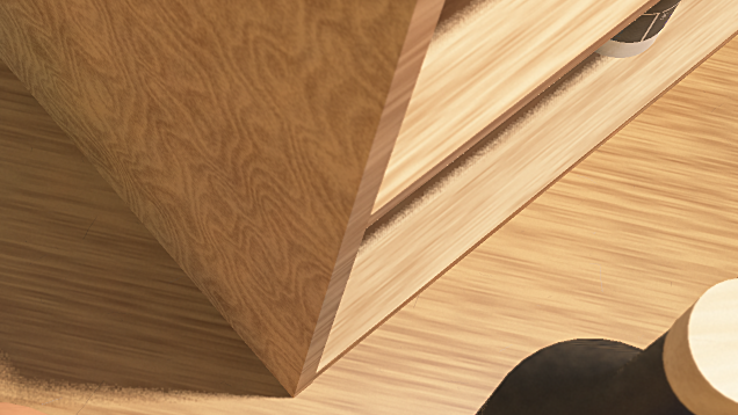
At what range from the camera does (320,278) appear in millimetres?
467

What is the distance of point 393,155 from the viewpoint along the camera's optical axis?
17.30 inches

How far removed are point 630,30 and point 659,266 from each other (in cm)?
11.3

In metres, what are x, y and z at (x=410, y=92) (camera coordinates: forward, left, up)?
(0.351, -0.011, 0.030)

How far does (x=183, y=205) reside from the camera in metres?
0.546

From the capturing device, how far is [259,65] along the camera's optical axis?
1.291ft

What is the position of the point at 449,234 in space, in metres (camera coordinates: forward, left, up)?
(0.623, -0.037, -0.012)

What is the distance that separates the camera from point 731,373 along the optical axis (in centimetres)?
30.0

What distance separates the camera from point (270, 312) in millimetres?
540

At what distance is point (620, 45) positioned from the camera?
0.663 m

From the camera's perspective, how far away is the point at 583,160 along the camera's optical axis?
0.660 meters

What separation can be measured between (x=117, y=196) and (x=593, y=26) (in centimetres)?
25.1

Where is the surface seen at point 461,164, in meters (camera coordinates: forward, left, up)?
(0.638, -0.043, 0.020)

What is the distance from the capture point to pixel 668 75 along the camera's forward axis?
67.3 centimetres
